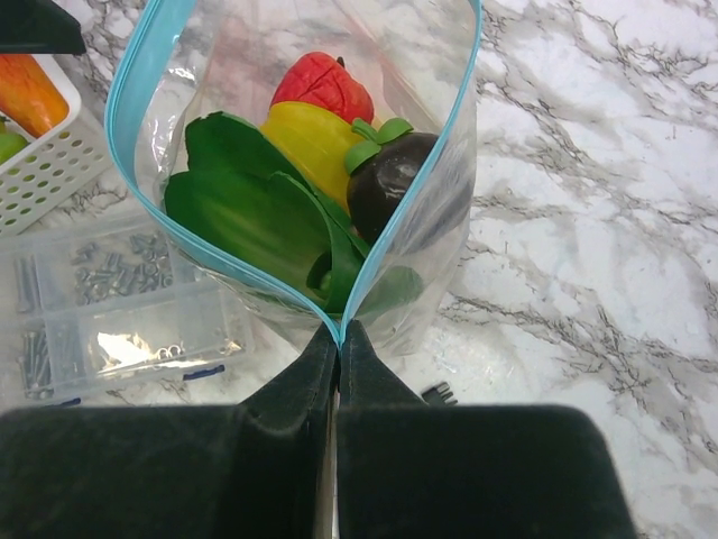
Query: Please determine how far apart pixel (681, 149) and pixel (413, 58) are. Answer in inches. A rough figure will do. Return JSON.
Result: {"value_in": 10}
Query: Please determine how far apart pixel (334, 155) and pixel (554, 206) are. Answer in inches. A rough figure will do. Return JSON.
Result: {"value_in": 10}
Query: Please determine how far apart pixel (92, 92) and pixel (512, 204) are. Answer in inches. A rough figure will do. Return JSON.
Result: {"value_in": 16}
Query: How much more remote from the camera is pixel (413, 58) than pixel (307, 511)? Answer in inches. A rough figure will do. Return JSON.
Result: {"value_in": 14}
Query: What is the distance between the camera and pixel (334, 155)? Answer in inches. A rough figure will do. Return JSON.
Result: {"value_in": 10}
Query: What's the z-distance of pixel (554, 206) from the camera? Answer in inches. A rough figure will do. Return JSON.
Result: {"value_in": 16}
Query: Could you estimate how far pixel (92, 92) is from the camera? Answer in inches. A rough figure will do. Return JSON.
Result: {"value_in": 16}
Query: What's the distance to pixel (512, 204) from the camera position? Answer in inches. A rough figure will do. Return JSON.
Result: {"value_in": 16}
